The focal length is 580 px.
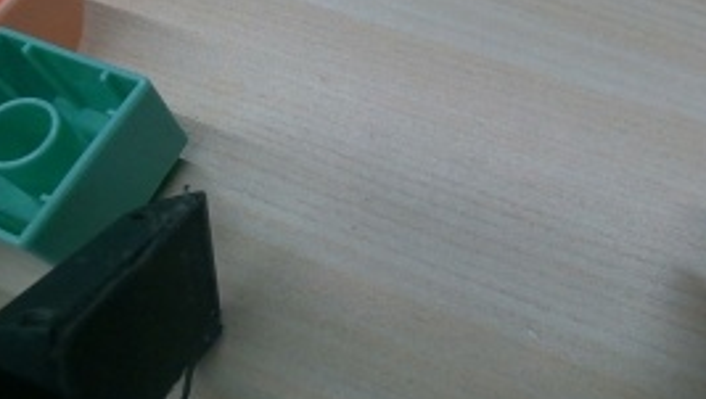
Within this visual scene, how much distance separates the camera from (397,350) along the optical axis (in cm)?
9.7

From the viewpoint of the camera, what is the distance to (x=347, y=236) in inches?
4.23

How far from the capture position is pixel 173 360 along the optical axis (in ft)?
0.25

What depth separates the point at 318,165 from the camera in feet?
0.38

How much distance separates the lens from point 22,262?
11.2cm

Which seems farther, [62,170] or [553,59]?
[553,59]

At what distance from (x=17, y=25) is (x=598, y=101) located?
0.11 m

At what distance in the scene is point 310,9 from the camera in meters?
0.13

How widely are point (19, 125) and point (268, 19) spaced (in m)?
0.06

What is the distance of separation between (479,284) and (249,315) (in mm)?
40

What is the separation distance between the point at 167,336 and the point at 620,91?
9.7cm

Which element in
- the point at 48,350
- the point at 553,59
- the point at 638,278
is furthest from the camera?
the point at 553,59

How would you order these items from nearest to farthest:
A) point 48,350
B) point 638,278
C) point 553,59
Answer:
point 48,350
point 638,278
point 553,59

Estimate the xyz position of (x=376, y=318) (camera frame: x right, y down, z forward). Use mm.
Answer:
(4, 20, 100)

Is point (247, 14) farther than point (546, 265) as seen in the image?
Yes

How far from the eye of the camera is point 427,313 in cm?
9.9

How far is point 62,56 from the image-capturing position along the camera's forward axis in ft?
0.33

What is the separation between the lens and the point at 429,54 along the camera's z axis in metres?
0.12

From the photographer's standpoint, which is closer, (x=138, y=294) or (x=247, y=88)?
(x=138, y=294)

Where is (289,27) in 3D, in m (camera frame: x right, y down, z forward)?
(-0.014, -0.039, 0.131)

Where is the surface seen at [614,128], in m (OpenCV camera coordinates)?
(0.053, -0.014, 0.111)

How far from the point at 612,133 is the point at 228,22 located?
0.09 meters
